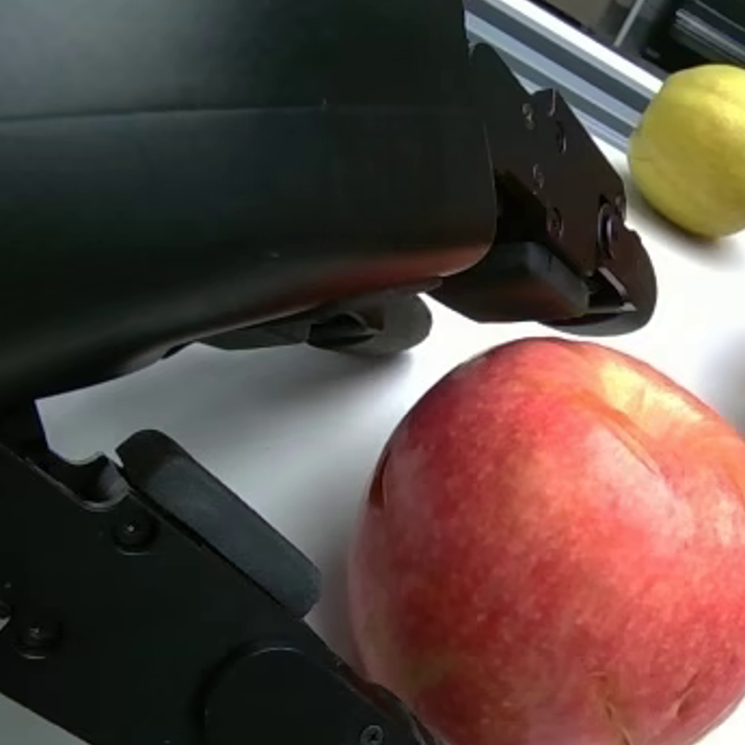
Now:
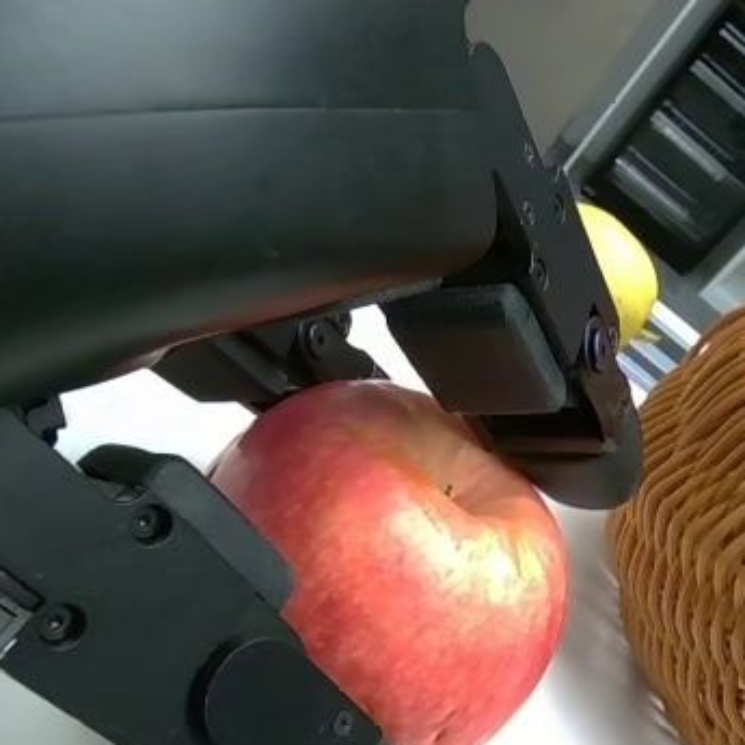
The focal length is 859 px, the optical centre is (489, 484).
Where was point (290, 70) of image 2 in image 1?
on the gripper
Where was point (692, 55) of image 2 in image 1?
out of view
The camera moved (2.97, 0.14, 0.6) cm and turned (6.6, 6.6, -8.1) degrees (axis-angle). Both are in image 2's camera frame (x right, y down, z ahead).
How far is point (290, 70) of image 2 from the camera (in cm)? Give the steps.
Same point in image 1: it moves with the camera, so can't triangulate
Depth by eye ≈ 7.2 cm
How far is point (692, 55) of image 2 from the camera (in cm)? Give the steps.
Same point in image 1: out of view, so can't triangulate
Depth by eye ≈ 314.3 cm
